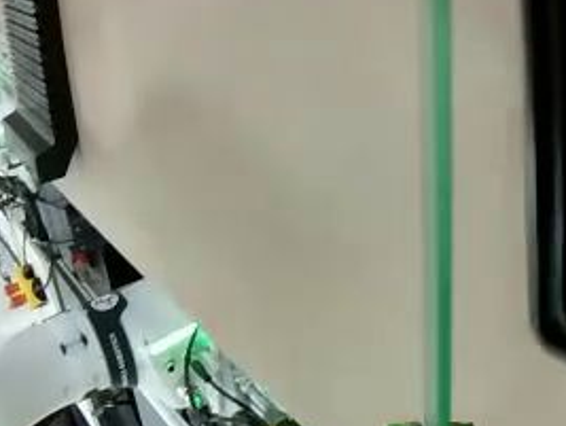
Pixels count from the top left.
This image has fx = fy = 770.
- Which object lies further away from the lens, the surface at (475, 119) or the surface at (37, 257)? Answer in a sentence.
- Of the surface at (475, 119) and the surface at (37, 257), the one sitting further away is the surface at (37, 257).
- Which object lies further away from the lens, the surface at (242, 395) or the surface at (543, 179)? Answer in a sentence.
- Of the surface at (242, 395) and the surface at (543, 179), the one sitting further away is the surface at (242, 395).
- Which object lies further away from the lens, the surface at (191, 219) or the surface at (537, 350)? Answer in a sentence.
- Of the surface at (191, 219) and the surface at (537, 350), the one sitting further away is the surface at (191, 219).
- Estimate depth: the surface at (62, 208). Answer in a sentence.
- Along the camera's viewing axis, the surface at (62, 208) is 80.6 inches out.
